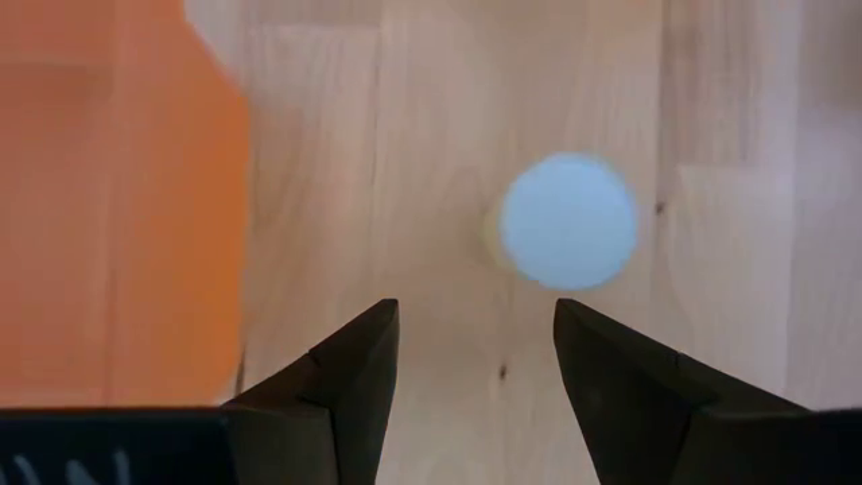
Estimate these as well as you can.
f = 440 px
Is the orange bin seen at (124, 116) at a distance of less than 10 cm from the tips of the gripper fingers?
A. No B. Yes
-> A
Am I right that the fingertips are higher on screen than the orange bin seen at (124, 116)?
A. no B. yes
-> A
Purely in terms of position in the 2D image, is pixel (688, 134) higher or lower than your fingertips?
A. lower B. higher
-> B
